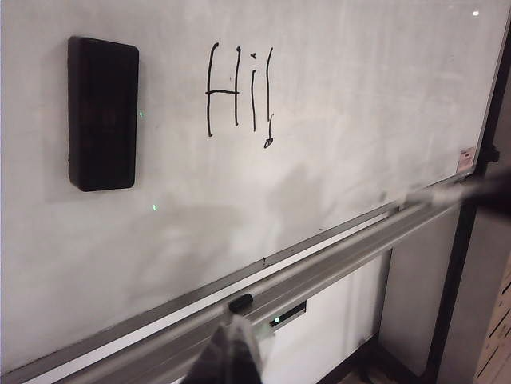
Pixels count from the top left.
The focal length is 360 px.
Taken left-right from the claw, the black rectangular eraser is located 5.0 in to the left.
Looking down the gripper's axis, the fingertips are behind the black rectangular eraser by 9.2 in.
